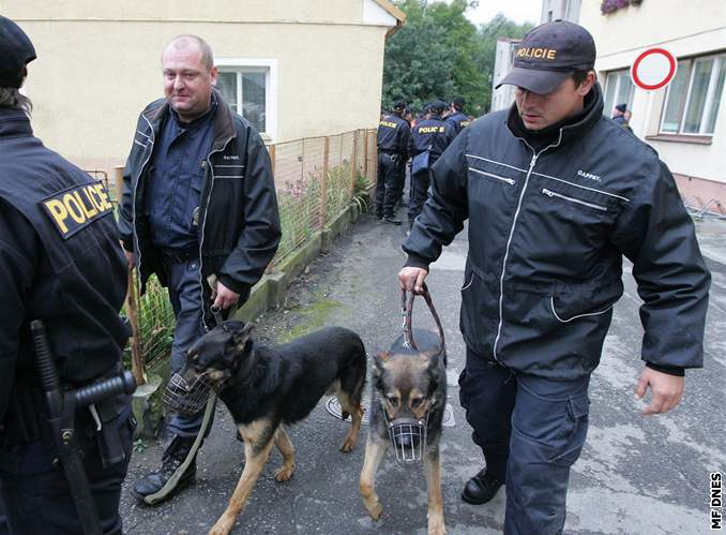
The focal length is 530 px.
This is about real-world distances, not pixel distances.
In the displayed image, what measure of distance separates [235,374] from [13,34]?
1.66m

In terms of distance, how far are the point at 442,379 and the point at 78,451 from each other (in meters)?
1.71

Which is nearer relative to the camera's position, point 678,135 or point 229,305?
point 229,305

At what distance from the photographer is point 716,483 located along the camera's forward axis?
118 inches

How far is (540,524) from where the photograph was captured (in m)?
2.14

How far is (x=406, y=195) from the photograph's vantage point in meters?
14.0

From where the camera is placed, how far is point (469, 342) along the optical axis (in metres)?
2.50

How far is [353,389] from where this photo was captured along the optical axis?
350 cm

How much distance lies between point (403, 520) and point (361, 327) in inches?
102

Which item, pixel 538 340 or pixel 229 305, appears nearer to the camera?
pixel 538 340

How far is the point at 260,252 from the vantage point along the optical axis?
9.20 feet

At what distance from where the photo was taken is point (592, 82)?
2.04 metres

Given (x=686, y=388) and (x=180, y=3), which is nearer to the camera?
(x=686, y=388)

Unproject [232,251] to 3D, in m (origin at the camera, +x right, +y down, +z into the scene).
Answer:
(-0.69, -0.09, 2.80)

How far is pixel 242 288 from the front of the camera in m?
2.81

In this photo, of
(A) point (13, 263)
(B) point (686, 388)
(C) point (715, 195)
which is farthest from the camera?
(C) point (715, 195)

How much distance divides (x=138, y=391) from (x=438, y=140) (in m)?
7.55

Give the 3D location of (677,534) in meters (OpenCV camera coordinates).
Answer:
(1.67, 1.42, 2.79)

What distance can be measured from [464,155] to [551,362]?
38.9 inches

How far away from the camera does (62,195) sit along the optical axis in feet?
4.63

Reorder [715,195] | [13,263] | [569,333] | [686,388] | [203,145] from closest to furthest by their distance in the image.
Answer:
1. [13,263]
2. [569,333]
3. [203,145]
4. [686,388]
5. [715,195]

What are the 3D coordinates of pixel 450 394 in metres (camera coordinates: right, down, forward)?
(0.69, 0.99, 4.13)

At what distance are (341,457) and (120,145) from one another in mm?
10968
